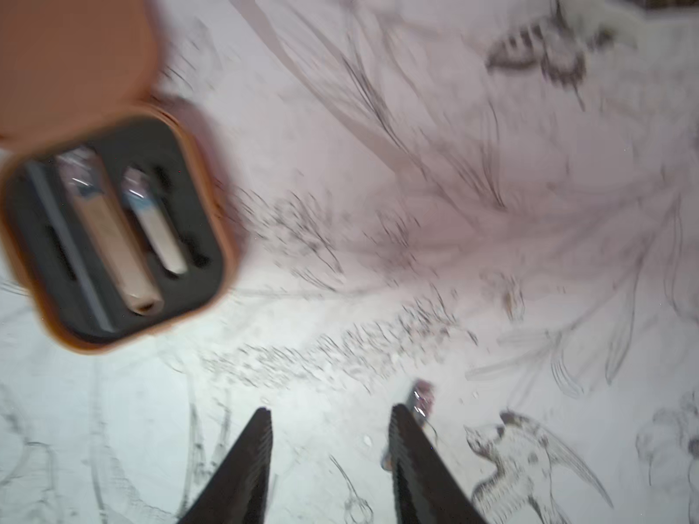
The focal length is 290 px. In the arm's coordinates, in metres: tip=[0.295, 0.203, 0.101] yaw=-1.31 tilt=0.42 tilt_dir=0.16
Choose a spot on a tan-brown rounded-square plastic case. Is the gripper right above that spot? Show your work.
Tan-brown rounded-square plastic case: at (49, 68)
Spot straight below the gripper: (327, 336)
Gap right in the image ≈ -0.154 m
Gap up in the image ≈ 0.143 m
Image right, in the arm's axes = (cos(yaw), sin(yaw)) = (cos(-1.31), sin(-1.31)) = (0.258, -0.966)
Image up, in the arm's axes = (-sin(yaw), cos(yaw)) = (0.966, 0.258)
Move = gap right * image right + gap up * image up = -0.154 * (0.258, -0.966) + 0.143 * (0.966, 0.258) = (0.098, 0.186) m
Goal = tip + move = (0.295, 0.203) + (0.098, 0.186) = (0.393, 0.389) m
Distance to move = sqrt(0.098^2 + 0.186^2) = 0.210 m
Lined up (within 0.02 m)? 0.210 >= 0.02, so no
